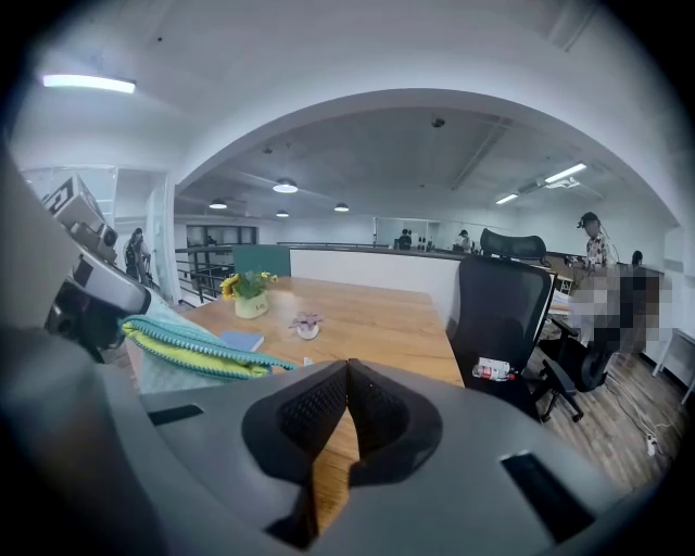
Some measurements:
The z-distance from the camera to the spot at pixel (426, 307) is 0.691 m.
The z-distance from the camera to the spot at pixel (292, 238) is 5.802 m.
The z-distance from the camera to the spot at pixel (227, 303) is 0.649 m.
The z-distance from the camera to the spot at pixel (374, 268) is 0.963 m.
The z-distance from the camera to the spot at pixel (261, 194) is 4.645 m.
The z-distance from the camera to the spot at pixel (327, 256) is 1.046 m.
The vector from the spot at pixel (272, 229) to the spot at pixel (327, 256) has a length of 5.526 m.
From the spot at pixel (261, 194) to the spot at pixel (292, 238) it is 1.867 m.
